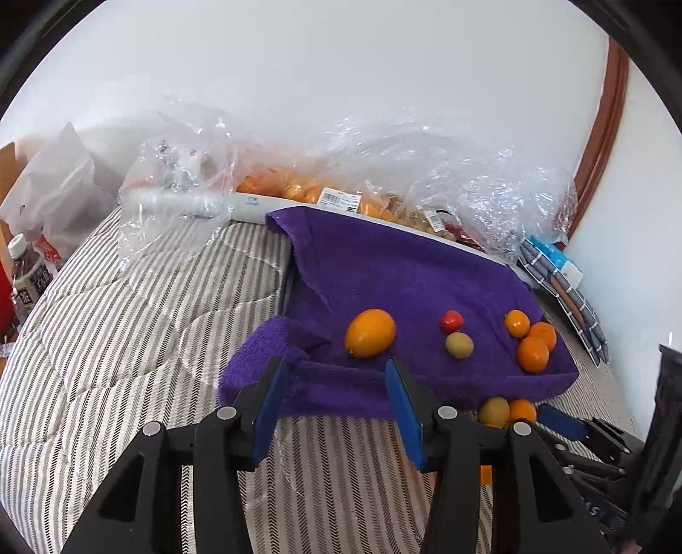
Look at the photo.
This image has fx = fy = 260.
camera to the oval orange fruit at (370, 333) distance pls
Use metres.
It's 0.177 metres away.

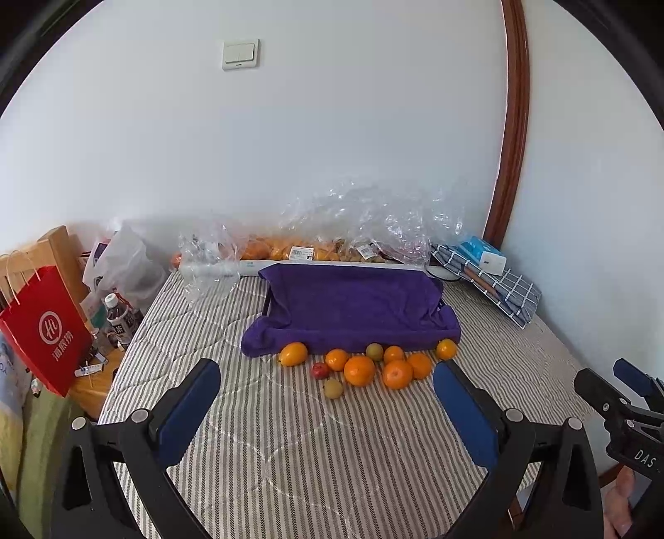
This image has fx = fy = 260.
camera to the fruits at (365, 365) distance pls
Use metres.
It's 0.320 metres away.

